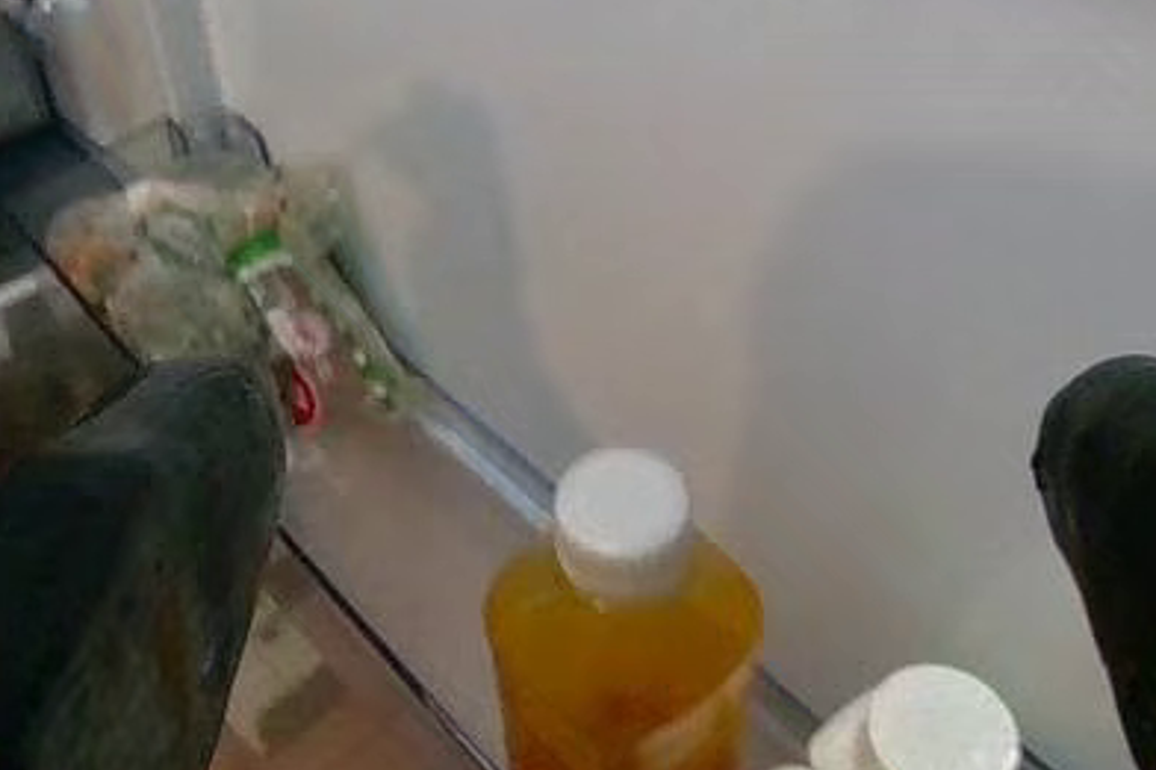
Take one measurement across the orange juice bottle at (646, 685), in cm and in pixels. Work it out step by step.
Physical span ≈ 7.8 cm
Edge pixels: (487, 596), (745, 740)
Apparent span = √((745 − 487)² + (740 − 596)²) = 295 px
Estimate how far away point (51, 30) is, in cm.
69.6
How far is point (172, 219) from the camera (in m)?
0.53
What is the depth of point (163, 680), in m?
0.07
